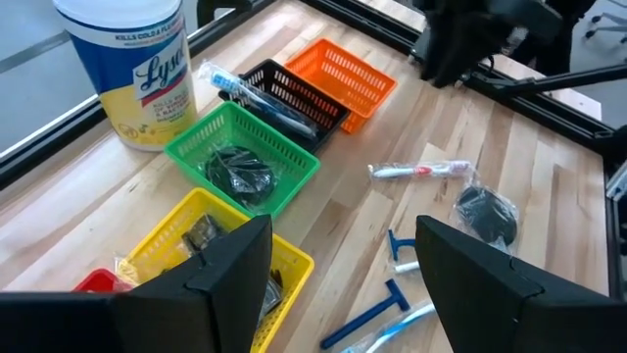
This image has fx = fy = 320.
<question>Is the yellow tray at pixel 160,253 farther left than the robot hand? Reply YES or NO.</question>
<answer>YES</answer>
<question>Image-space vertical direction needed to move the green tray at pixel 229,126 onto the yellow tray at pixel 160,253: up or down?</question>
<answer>down</answer>
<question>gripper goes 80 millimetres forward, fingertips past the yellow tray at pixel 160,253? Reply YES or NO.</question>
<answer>NO</answer>
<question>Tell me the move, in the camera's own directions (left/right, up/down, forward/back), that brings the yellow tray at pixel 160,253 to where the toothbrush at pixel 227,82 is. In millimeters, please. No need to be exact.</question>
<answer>right: 44 millimetres, up: 207 millimetres, forward: 97 millimetres</answer>
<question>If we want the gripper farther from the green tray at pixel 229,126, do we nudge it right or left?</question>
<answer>right</answer>
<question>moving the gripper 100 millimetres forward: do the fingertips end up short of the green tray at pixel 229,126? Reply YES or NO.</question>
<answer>YES</answer>
